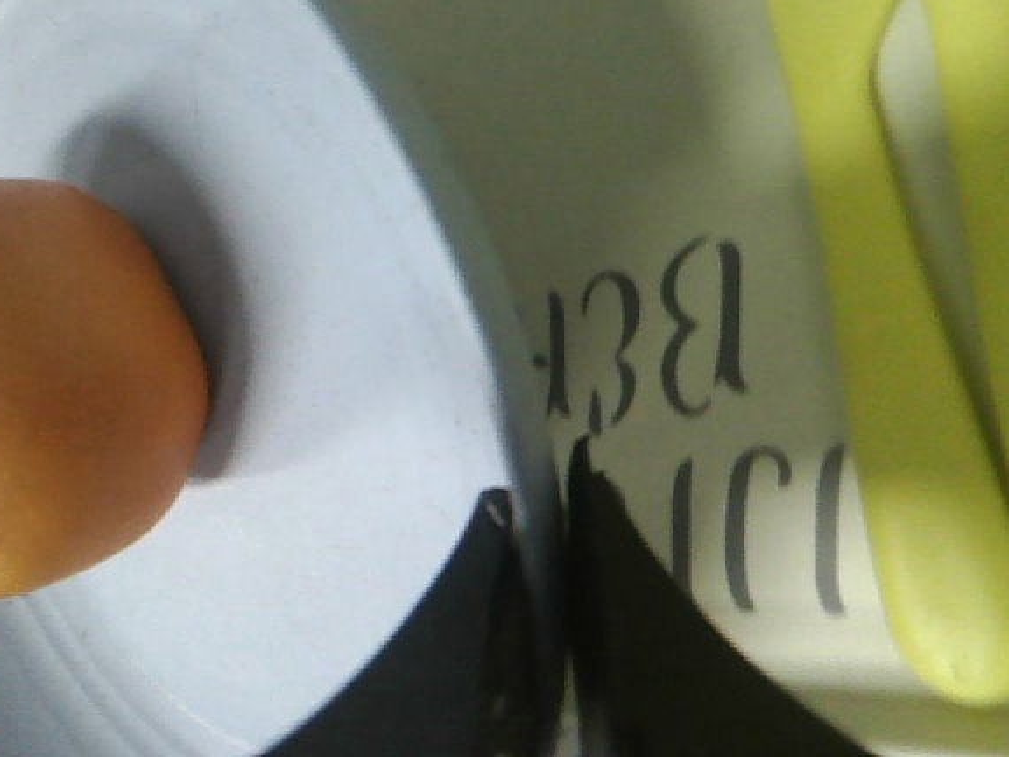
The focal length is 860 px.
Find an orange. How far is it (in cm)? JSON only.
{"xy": [62, 389], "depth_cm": 13.9}
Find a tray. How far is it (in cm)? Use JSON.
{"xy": [678, 128], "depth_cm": 15.4}
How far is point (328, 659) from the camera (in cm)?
15.7
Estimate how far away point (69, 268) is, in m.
0.15
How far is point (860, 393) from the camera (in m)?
0.14
